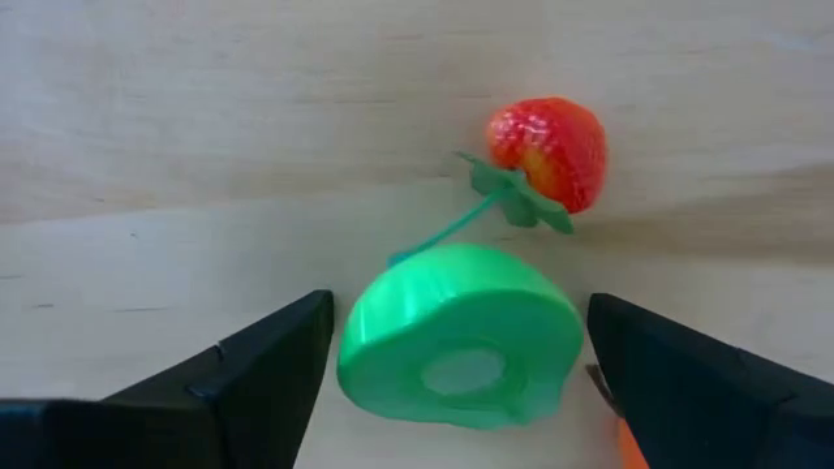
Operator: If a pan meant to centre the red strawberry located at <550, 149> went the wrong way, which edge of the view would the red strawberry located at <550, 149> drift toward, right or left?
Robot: Right
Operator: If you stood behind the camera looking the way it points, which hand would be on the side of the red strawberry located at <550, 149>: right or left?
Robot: Right
